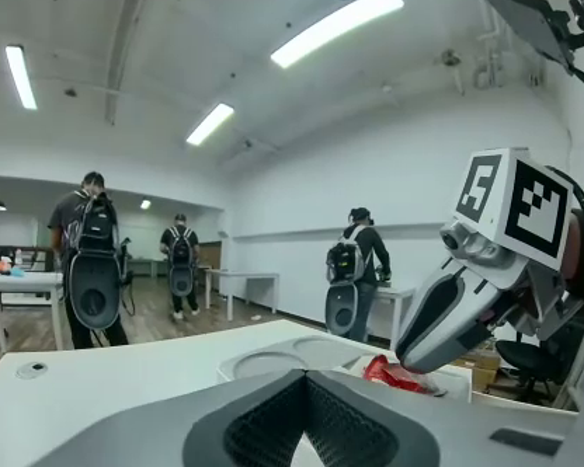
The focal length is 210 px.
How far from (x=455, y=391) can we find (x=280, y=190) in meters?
3.79

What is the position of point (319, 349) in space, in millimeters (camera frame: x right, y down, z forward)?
(39, 169, 277)

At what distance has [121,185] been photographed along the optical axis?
3.39 m

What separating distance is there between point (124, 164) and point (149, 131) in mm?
827

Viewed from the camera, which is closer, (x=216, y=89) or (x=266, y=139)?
(x=216, y=89)

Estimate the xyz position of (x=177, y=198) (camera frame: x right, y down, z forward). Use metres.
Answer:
(-2.355, -0.771, 4.155)

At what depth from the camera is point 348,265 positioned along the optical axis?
1795 millimetres

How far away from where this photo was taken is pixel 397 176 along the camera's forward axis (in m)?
2.38

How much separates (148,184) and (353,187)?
373.3 cm

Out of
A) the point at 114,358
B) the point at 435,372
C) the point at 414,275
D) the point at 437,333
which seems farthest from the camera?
the point at 414,275

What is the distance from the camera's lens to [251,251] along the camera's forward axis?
4.33 meters

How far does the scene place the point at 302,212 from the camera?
3381mm

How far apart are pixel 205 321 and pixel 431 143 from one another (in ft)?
12.53

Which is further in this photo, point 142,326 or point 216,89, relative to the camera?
point 216,89

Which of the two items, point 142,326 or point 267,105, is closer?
point 142,326

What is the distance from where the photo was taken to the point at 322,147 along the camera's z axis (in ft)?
10.56

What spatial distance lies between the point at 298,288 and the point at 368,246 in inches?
71.28

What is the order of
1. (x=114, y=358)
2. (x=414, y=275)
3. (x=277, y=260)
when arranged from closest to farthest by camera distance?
(x=114, y=358) < (x=414, y=275) < (x=277, y=260)

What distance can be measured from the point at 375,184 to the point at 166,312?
12.359 ft

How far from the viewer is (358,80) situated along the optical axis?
2411 millimetres

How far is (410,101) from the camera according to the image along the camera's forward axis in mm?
2306

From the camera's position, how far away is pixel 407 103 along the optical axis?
233.1cm

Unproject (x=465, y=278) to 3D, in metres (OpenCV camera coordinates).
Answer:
(0.145, 0.033, 0.143)
